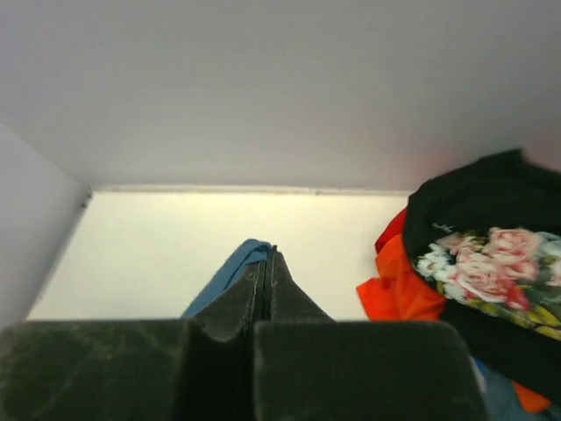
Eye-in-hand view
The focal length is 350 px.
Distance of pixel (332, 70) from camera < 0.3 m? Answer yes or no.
No.
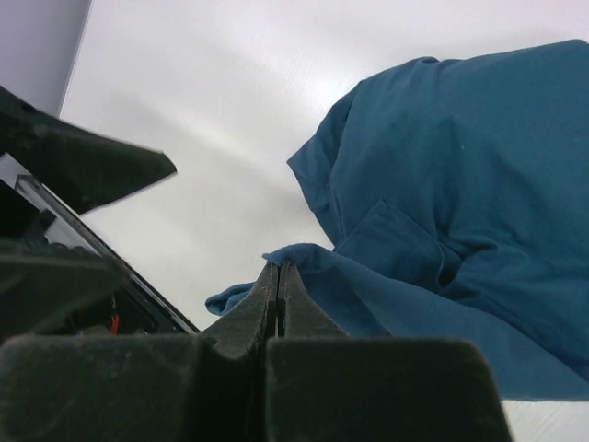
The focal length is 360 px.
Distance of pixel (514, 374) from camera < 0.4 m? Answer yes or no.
Yes.
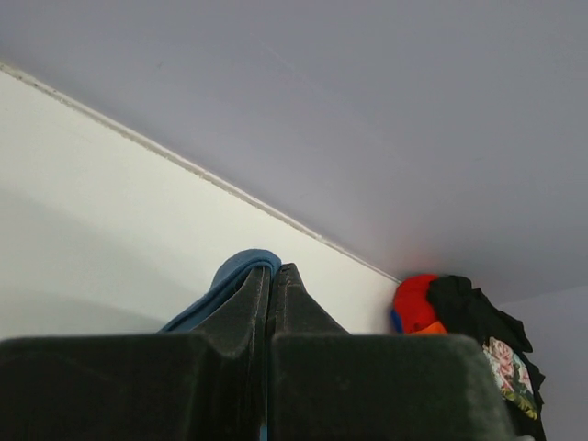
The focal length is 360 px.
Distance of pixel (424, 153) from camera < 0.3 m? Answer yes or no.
No.
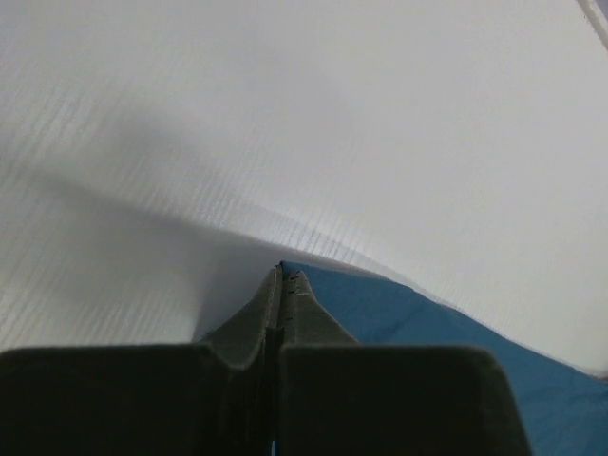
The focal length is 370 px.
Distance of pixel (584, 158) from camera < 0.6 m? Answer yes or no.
Yes.
